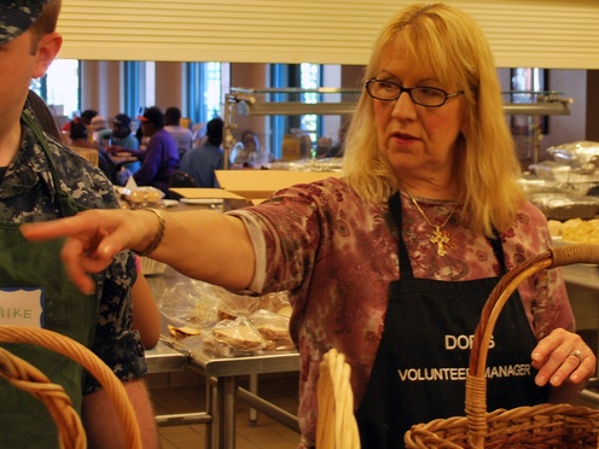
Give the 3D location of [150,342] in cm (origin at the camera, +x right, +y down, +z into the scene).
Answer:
(-28, 22, 226)

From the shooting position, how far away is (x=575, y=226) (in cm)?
495

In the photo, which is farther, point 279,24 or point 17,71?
point 279,24

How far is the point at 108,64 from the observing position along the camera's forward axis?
17.5 metres

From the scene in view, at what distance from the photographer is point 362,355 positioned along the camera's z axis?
179cm

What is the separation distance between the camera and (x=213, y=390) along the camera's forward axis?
4.79 meters

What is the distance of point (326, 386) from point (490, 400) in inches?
27.7

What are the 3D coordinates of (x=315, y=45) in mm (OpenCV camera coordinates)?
(93, -1037, 6671)

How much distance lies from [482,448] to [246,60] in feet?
17.2

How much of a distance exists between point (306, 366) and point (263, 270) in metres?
0.25

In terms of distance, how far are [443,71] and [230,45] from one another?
4702 millimetres

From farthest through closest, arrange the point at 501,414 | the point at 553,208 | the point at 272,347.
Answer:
the point at 553,208, the point at 272,347, the point at 501,414

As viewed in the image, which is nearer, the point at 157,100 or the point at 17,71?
the point at 17,71

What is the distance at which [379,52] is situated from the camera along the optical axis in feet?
6.30

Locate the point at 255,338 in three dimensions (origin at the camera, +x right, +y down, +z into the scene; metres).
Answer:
(-0.11, 0.30, 3.08)

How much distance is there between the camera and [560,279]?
6.53 feet

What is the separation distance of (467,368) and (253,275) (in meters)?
0.36

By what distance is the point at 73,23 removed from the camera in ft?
20.4

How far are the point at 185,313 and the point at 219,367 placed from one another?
53 cm

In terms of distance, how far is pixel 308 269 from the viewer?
1.82m

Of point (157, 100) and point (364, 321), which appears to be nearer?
point (364, 321)

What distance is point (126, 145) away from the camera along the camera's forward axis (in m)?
12.1

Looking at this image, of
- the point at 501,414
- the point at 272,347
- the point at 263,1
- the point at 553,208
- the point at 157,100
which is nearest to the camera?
the point at 501,414
